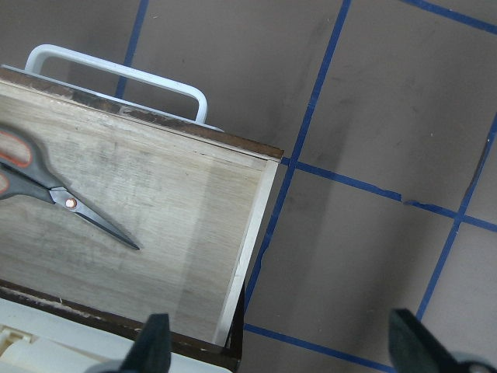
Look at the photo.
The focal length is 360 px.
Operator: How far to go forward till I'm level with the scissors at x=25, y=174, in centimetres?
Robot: About 20.3 cm, forward only.
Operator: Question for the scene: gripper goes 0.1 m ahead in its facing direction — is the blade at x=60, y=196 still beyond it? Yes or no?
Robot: yes
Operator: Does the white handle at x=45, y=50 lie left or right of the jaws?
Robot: left
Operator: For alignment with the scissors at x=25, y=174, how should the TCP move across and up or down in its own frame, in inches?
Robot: It's 9.3 in left and 2.1 in up.
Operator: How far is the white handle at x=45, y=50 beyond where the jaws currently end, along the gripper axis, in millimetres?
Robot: About 181 mm.
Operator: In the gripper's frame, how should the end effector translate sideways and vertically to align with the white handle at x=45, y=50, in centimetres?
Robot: Go 19.9 cm left and 16.6 cm up.
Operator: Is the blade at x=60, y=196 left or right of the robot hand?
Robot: left
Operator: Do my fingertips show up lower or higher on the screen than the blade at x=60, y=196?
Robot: In the photo, the fingertips appear lower than the blade at x=60, y=196.
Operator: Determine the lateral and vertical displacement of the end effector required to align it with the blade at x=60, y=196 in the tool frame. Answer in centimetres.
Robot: Shift 20.4 cm left and 3.0 cm up.
